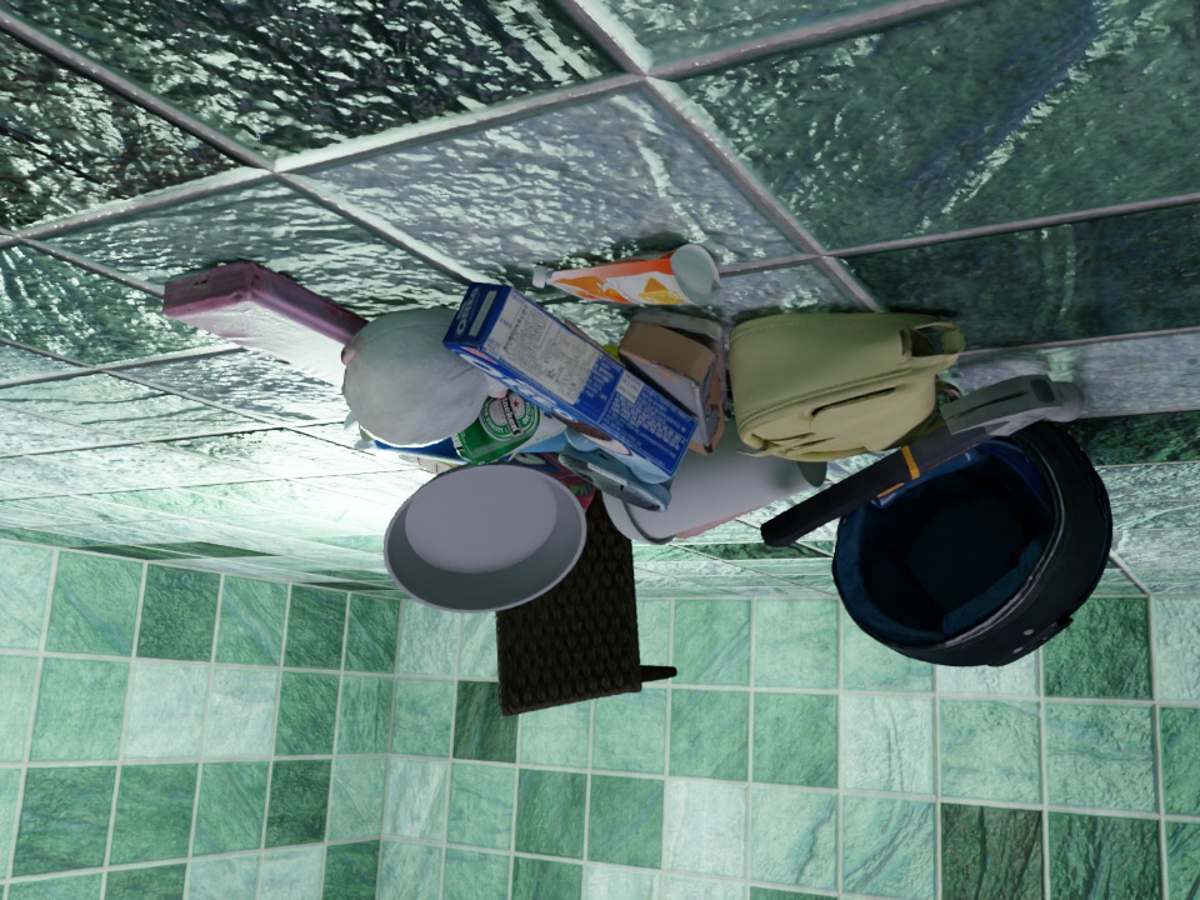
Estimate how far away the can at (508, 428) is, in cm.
98.7
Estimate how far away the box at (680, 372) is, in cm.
97.5
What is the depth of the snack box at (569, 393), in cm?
89.5
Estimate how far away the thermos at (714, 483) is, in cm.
121.7
